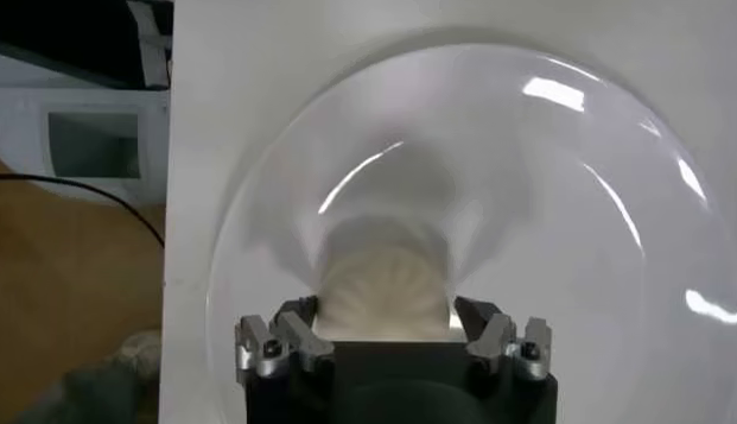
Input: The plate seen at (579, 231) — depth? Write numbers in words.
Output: Ten inches.
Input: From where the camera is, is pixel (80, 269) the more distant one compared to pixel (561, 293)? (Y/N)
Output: Y.
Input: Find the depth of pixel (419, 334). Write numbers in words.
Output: Nine inches.
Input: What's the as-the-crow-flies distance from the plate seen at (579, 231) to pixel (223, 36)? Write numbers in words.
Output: Ten inches.
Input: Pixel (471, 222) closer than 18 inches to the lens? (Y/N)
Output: Y.
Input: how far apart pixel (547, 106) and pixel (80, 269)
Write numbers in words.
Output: Forty-five inches.
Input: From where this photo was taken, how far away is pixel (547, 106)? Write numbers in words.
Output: Nine inches.
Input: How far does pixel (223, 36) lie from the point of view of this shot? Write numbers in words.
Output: Ten inches.
